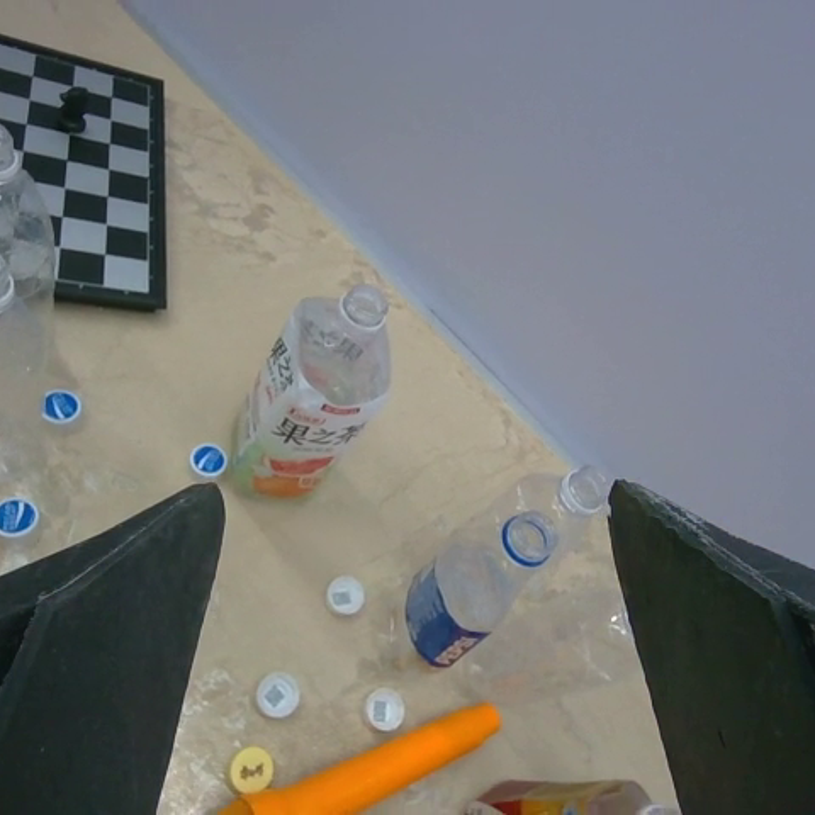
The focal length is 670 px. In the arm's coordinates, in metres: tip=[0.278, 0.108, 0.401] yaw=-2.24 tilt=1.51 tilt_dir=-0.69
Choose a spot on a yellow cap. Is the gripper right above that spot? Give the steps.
Yellow cap: pixel (250, 768)
Where the gripper would land: (161, 758)
Error right in the image ~ 0.057 m
Error up in the image ~ -0.003 m
Image right, in the arm's axes = (cos(yaw), sin(yaw)) = (cos(-2.24), sin(-2.24)) = (-0.620, -0.784)
Image up, in the arm's axes = (-sin(yaw), cos(yaw)) = (0.784, -0.620)
Move = error right * image right + error up * image up = 0.057 * (-0.620, -0.784) + (-0.003) * (0.784, -0.620) = (-0.038, -0.043) m
Goal = tip + move = (0.278, 0.108) + (-0.038, -0.043) = (0.240, 0.065) m
Distance to move = sqrt((-0.038)**2 + (-0.043)**2) = 0.057 m
Lined up (within 0.02 m)? 0.057 >= 0.02, so no
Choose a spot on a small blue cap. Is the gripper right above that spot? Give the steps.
Small blue cap: pixel (12, 518)
Where the gripper would land: (161, 758)
Error right in the image ~ -0.130 m
Error up in the image ~ 0.134 m
Image right, in the arm's axes = (cos(yaw), sin(yaw)) = (cos(-2.24), sin(-2.24)) = (-0.620, -0.784)
Image up, in the arm's axes = (-sin(yaw), cos(yaw)) = (0.784, -0.620)
Move = error right * image right + error up * image up = -0.130 * (-0.620, -0.784) + 0.134 * (0.784, -0.620) = (0.186, 0.019) m
Goal = tip + move = (0.278, 0.108) + (0.186, 0.019) = (0.464, 0.127) m
Distance to move = sqrt(0.186**2 + 0.019**2) = 0.187 m
Lined up (within 0.02 m)? 0.187 >= 0.02, so no
